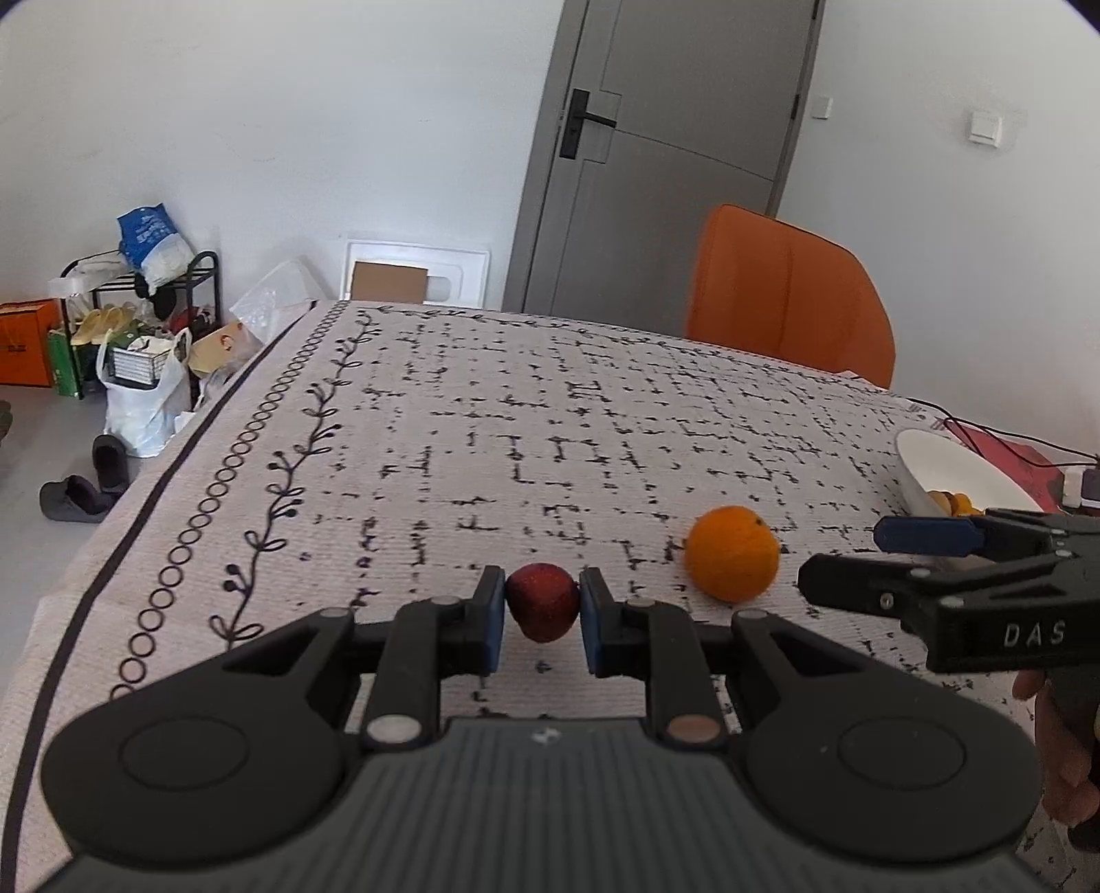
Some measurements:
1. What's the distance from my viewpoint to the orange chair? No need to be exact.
78 cm.
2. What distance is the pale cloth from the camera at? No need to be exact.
28 cm.
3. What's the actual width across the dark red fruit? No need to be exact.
2 cm.
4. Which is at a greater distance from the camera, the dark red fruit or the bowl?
The bowl.
